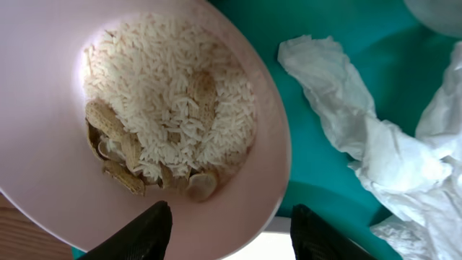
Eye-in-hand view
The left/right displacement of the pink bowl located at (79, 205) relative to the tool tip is 78 mm to the left.
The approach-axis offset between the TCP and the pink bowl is 20 mm.
